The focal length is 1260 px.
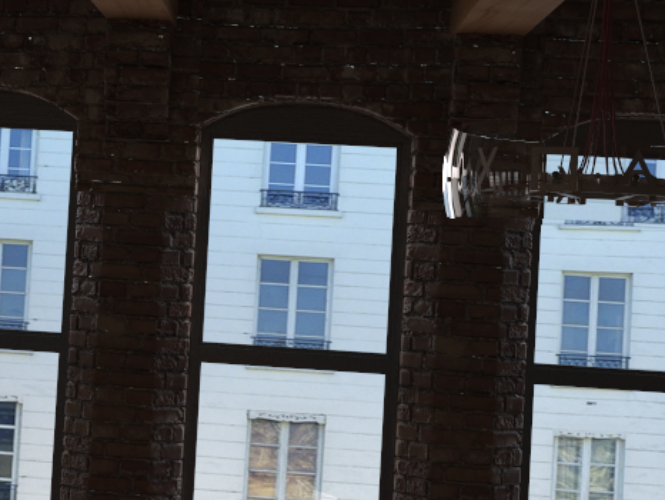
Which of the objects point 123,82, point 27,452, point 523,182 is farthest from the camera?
point 27,452

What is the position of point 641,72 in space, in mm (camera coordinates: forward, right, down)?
(5498, 1296, -754)

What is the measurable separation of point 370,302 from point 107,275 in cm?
118

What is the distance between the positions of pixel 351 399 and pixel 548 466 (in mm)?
900

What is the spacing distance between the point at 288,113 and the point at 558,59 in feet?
3.87

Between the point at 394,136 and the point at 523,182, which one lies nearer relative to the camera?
the point at 523,182

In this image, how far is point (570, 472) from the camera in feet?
18.8

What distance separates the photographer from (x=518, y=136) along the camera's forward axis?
123 inches

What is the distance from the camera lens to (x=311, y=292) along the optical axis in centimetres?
571

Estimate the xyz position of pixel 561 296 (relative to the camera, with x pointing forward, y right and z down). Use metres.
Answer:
(5.74, 1.00, 0.20)

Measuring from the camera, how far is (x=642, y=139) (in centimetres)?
302

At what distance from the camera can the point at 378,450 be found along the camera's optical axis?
18.7 feet

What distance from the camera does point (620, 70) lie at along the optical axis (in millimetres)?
5498

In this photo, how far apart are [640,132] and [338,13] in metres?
2.64

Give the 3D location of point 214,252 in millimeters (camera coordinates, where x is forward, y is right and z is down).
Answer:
(5690, -531, 10)

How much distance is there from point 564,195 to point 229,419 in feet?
9.66

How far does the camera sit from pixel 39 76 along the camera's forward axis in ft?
17.8

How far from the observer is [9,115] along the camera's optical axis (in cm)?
562

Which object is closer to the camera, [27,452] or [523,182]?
[523,182]

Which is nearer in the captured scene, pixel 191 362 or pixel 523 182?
pixel 523 182

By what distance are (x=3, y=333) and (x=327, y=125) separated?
68.6 inches

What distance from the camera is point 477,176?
10.5ft

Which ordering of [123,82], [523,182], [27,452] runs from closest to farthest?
1. [523,182]
2. [123,82]
3. [27,452]
